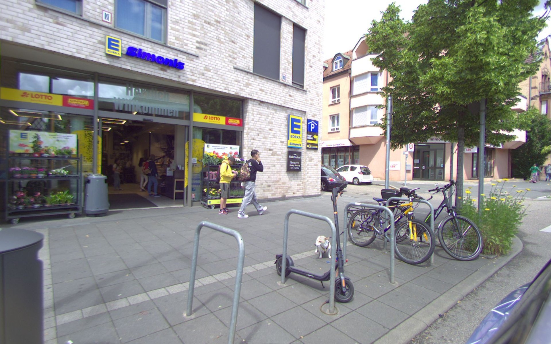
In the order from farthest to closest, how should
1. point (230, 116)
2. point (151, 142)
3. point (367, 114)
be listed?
point (367, 114), point (151, 142), point (230, 116)

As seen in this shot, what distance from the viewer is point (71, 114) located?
24.2 feet

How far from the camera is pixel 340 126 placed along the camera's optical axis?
91.0 feet

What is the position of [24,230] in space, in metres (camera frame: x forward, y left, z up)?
(5.52, 4.79, -1.16)

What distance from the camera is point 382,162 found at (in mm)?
24133

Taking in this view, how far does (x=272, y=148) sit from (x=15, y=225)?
295 inches

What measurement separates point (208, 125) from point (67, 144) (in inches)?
153

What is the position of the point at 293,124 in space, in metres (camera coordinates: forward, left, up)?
(11.46, -0.87, 1.70)

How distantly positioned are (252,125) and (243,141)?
0.63m

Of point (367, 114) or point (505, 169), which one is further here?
point (505, 169)

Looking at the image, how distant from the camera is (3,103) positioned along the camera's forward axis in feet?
21.5

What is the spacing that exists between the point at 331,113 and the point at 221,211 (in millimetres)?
23066

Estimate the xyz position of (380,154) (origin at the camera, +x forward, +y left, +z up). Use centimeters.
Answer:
(2428, -923, 116)

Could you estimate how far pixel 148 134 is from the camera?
53.5ft

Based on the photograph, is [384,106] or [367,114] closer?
[384,106]

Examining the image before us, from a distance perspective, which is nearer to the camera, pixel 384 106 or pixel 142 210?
pixel 384 106

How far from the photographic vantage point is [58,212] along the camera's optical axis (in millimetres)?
6651

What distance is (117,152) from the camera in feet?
69.3

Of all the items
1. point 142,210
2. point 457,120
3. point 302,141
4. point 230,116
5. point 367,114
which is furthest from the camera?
point 367,114

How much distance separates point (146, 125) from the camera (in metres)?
14.8

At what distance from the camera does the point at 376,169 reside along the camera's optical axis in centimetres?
2462

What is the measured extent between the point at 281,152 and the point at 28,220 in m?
7.76

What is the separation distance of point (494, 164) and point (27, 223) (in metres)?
32.8
